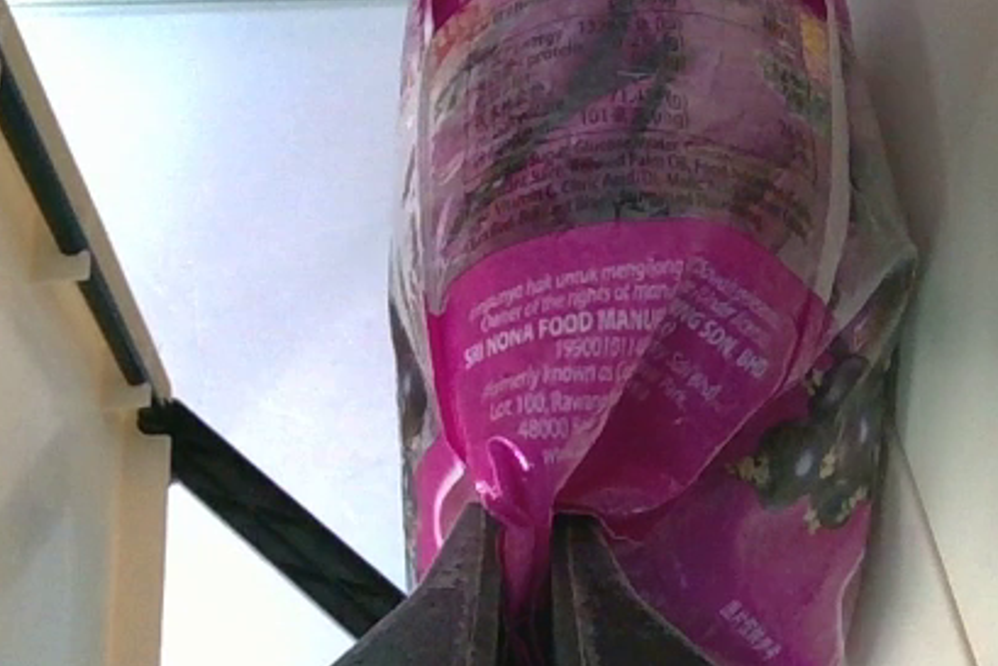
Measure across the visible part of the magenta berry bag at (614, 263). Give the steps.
True span ≈ 7.7 cm
Endpoints: (396, 252), (907, 280)
Span in pixels = √((907 − 396)² + (280 − 252)²) = 512 px
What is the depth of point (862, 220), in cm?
15.3
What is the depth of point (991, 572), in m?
0.152
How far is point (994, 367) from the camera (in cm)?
14.9
